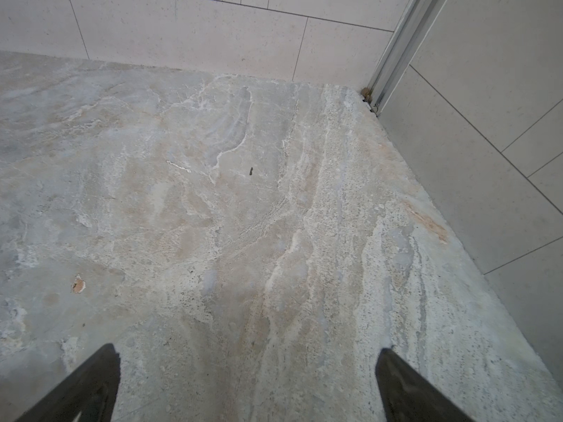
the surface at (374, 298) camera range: 18.9 centimetres
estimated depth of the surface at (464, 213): 30.1 centimetres
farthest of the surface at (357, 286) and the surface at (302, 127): the surface at (302, 127)
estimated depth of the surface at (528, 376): 18.3 centimetres
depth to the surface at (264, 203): 21.8 centimetres
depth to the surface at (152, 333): 13.8 centimetres
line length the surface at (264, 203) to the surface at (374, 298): 11.6 centimetres
